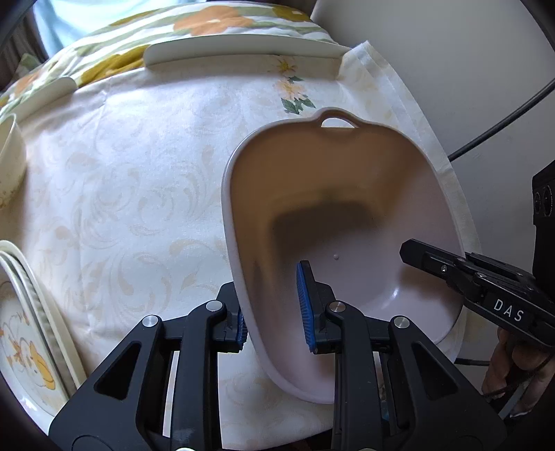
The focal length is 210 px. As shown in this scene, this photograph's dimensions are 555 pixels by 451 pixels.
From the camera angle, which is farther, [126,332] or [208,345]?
[126,332]

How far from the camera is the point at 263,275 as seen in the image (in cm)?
13.4

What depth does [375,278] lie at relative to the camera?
6.17 inches

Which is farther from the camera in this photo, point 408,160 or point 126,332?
point 408,160

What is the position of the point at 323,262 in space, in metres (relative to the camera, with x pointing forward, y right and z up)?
(0.153, 0.033, -0.037)

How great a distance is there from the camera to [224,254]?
140 mm

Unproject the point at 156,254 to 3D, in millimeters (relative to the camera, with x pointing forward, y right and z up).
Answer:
(128, -84, -29)

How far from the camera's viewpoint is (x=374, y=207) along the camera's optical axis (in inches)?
6.64

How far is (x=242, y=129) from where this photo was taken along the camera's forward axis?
178 mm

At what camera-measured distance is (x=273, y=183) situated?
14.0cm

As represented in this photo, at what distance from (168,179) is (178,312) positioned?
9.8 cm

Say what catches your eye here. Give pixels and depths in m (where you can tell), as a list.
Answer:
- white board [239,49]: 0.197 m
- black cable [503,121]
- cup [10,156]
- pale pink plastic basin [364,208]: 0.171 m

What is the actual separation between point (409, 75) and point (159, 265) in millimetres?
845

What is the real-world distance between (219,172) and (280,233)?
2.61 inches

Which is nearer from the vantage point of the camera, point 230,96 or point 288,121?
point 288,121

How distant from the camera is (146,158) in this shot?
0.15 metres

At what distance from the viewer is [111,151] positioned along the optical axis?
5.62 inches

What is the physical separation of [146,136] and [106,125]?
0.190 feet
